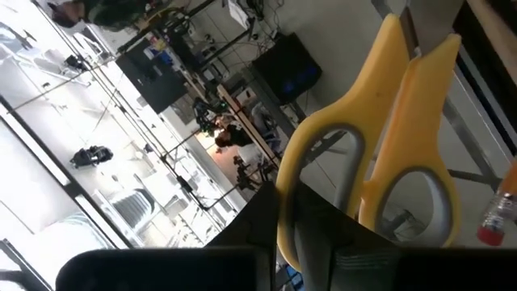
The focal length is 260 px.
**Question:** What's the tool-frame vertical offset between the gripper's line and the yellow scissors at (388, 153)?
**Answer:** Up: 0.021 metres.

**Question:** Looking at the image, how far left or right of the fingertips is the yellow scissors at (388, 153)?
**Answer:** Right: 0.036 metres.

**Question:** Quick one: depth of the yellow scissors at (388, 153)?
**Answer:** 0.094 metres.

